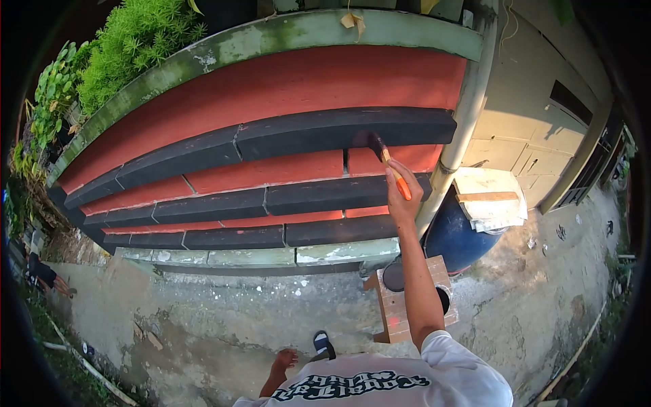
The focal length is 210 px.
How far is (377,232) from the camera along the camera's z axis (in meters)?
0.967

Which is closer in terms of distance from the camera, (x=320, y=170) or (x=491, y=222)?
(x=320, y=170)

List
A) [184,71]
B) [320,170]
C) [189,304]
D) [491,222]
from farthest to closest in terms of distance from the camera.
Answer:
[189,304] > [491,222] > [320,170] > [184,71]

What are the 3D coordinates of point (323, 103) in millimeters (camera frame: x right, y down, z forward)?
(-7, -268, 506)

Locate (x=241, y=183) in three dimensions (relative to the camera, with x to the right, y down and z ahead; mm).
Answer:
(-308, -78, 714)

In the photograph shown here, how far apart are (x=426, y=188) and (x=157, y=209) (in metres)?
1.149

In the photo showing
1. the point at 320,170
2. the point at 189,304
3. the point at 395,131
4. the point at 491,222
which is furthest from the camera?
the point at 189,304

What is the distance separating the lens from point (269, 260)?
3.805ft

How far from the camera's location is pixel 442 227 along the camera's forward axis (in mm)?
1164

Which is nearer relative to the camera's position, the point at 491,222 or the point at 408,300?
the point at 408,300

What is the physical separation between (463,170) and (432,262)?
59.3 cm

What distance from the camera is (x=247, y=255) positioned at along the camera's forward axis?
3.846 ft

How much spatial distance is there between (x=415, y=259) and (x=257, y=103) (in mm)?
541

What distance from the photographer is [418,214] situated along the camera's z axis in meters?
1.093

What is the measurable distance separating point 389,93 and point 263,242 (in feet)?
2.568

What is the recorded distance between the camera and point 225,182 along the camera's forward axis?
2.295ft

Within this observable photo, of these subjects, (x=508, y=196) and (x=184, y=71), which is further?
(x=508, y=196)

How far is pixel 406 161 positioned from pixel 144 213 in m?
1.191

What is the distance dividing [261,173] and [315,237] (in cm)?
40.4

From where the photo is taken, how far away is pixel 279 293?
4.917 ft

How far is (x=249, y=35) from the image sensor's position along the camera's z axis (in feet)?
0.874

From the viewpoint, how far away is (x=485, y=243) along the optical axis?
0.947 metres

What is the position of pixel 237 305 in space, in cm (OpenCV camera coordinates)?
(-71.6, 81.2, 143.2)
